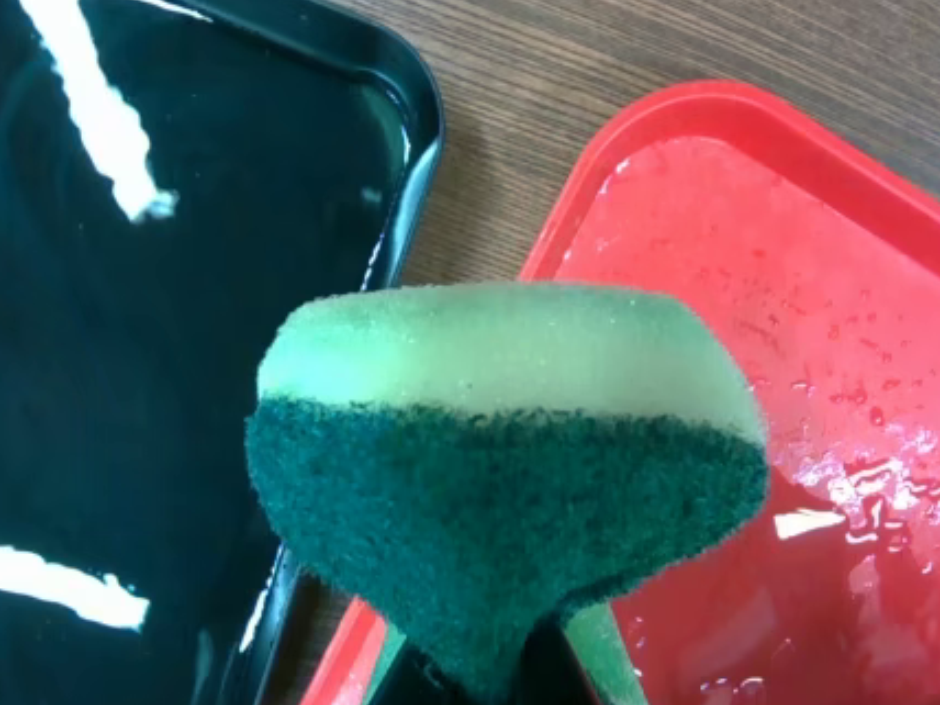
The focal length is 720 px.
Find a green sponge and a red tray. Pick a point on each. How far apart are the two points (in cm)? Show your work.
Green sponge: pixel (506, 429), depth: about 6.9 cm
Red tray: pixel (873, 620), depth: about 28.1 cm
Gap across the image: about 17.4 cm
Depth gap = 28.1 - 6.9 = 21.2 cm
Straight-line distance = sqrt(gap across the image^2 + depth gap^2) = sqrt(17.4^2 + 21.2^2) = 27.4 cm
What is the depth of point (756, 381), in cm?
25.1
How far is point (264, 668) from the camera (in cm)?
23.6
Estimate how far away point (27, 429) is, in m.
0.22
